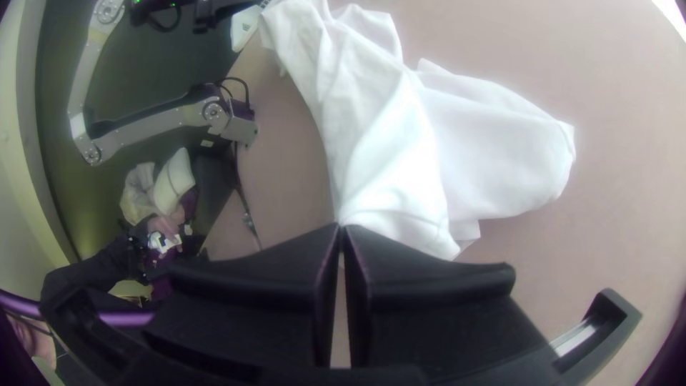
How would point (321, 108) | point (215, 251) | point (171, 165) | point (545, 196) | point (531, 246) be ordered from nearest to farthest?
point (545, 196), point (531, 246), point (321, 108), point (215, 251), point (171, 165)

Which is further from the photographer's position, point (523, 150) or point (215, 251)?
point (215, 251)

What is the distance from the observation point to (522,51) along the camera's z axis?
7.37 inches

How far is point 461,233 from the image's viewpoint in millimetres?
188

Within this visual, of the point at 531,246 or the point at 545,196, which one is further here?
the point at 531,246

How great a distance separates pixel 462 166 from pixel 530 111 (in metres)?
0.097

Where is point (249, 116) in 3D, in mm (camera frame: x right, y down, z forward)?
(-189, -96, 461)

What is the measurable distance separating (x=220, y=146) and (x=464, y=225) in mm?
2330

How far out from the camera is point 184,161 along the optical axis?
182.2 cm

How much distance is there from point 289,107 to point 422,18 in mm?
258

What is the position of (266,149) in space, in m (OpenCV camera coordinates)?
(-0.140, -0.027, 0.432)

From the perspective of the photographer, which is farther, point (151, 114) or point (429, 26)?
point (151, 114)

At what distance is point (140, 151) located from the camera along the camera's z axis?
5.390 feet

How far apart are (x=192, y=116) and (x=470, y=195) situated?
441 millimetres

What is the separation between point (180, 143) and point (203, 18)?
208.0cm

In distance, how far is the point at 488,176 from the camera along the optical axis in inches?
6.53

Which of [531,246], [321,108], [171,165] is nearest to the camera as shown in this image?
[531,246]

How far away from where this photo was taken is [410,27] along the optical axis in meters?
0.277

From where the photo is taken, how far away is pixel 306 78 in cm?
30.1

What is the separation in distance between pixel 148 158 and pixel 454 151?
2489 mm

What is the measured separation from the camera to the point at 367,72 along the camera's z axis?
0.749 ft

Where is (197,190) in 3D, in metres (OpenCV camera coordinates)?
(-1.251, 0.228, 1.832)

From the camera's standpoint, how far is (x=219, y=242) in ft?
1.726
